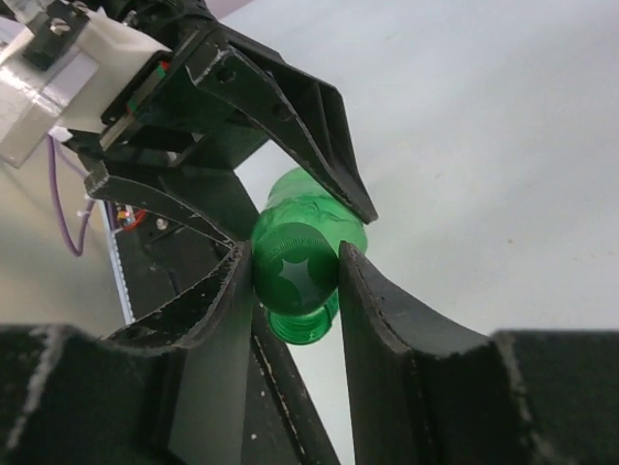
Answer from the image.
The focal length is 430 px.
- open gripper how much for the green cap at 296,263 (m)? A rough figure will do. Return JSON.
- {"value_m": 0.02}
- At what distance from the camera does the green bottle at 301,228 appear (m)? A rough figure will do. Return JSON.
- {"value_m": 0.14}
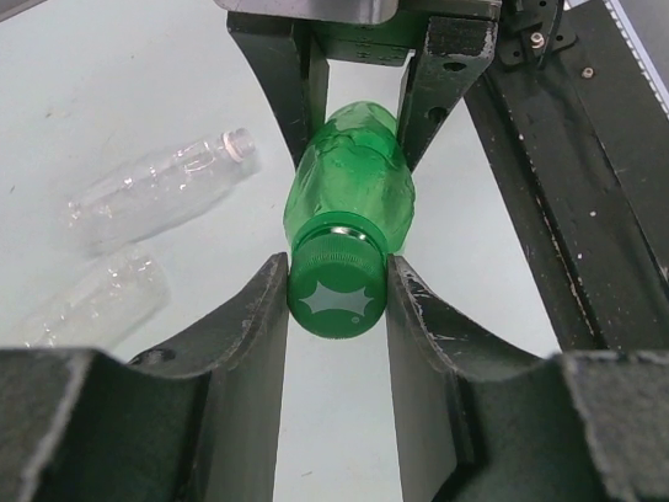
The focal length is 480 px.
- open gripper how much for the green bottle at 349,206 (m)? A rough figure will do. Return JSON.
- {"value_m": 0.05}
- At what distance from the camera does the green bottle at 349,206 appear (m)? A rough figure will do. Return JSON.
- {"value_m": 0.16}
